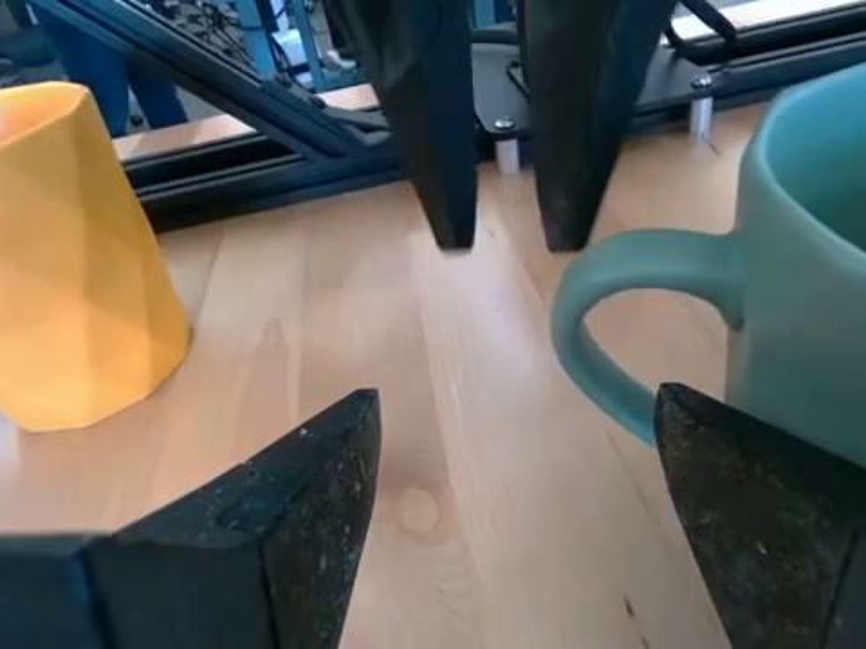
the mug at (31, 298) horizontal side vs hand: Left.
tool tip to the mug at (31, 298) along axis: 7 cm.
